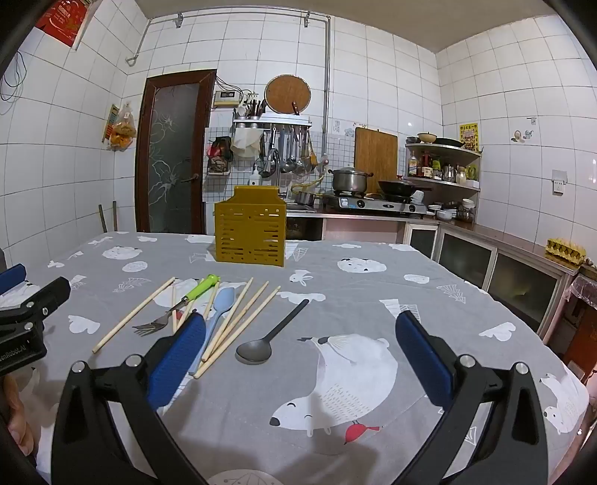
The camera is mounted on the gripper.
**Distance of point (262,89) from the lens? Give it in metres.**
1.50 metres

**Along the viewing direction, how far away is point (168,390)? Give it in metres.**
0.06 metres

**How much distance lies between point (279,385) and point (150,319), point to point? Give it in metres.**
0.19 metres

